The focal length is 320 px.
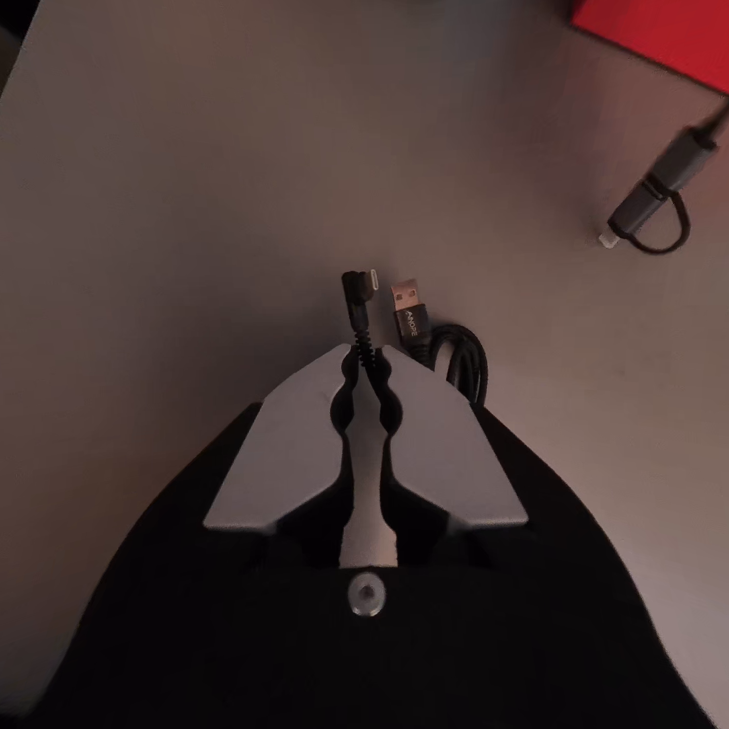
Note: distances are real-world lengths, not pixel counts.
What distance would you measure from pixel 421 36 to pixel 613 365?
215 mm

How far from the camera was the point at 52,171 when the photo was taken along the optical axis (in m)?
0.148

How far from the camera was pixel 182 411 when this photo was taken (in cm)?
14.7

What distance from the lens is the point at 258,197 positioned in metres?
0.161

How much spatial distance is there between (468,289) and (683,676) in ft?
0.798

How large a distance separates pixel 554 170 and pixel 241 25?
0.184 m

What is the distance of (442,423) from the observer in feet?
0.289

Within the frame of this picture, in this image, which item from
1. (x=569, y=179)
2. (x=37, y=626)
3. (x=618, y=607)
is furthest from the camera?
(x=569, y=179)

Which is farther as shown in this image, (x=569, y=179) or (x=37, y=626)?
(x=569, y=179)

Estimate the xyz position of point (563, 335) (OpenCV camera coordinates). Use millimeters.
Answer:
(113, -16, 180)

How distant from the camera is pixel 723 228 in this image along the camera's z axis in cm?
20.5

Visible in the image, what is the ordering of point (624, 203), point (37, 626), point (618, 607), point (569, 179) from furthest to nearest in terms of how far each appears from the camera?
point (569, 179), point (624, 203), point (37, 626), point (618, 607)

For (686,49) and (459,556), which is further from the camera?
(686,49)

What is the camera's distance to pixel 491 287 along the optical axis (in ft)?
0.579

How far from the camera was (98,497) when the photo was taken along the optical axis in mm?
138

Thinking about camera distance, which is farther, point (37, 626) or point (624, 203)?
point (624, 203)

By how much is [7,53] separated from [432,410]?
0.253 metres

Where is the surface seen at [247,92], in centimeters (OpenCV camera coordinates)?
(-5.8, -13.5, 16.6)

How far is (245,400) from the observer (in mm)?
151

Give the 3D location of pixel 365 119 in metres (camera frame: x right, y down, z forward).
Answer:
(0.001, -0.129, 0.174)

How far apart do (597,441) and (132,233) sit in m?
0.258

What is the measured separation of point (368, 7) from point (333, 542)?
28.0 centimetres

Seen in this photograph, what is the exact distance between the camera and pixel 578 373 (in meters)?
0.179
